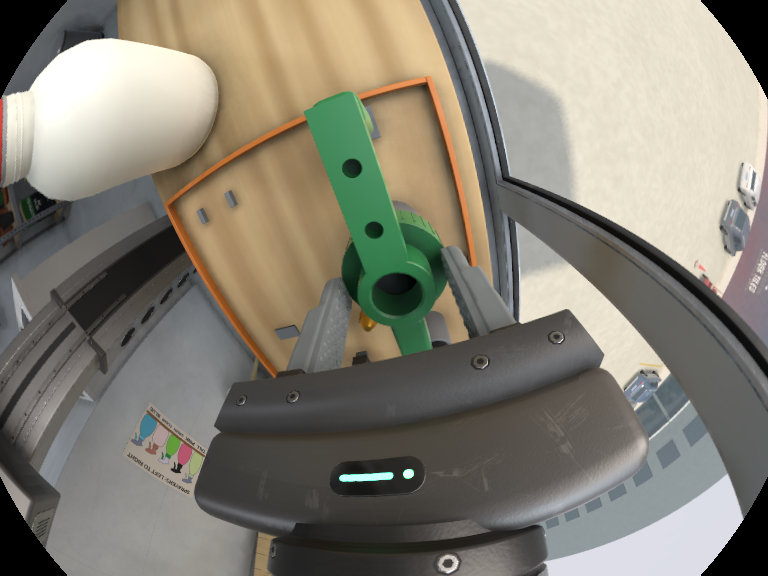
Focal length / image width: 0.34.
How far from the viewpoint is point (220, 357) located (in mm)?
1288

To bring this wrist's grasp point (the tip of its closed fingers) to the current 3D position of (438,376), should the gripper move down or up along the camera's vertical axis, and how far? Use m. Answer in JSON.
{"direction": "down", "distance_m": 0.028}

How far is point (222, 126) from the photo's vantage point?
17.4 cm

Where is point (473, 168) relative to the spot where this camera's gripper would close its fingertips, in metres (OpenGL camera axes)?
(0.073, 0.098, -0.048)

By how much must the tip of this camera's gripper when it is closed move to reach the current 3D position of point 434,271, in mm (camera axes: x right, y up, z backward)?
(25, 3, -1)

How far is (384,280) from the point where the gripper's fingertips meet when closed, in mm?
14

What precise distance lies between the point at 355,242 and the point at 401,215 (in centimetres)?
4.3

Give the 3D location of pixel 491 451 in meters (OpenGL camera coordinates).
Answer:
(0.019, -0.030, -0.037)

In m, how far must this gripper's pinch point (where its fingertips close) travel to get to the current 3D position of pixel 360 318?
0.12

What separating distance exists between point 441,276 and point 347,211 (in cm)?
7.3

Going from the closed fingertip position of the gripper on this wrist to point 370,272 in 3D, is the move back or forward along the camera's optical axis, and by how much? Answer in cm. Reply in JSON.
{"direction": "back", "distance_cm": 2.5}

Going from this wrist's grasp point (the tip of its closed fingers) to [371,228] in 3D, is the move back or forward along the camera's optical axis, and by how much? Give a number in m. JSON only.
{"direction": "back", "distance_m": 0.025}

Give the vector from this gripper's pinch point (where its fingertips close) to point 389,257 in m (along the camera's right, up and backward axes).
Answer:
(-0.003, 0.008, 0.030)

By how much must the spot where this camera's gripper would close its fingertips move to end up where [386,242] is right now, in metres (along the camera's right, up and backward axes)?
(-0.005, 0.014, 0.034)

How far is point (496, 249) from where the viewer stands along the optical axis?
0.47 m

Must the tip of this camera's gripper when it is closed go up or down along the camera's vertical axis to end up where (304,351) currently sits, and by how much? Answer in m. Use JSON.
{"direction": "down", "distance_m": 0.033}

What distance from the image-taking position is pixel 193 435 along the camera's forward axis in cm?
89.5

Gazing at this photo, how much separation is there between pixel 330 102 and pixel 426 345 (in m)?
0.14

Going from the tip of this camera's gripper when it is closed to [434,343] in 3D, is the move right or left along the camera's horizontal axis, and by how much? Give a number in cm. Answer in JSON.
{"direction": "right", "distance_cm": 4.2}

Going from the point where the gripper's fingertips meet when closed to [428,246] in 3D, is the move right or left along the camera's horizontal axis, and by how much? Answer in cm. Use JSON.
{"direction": "right", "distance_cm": 2.0}
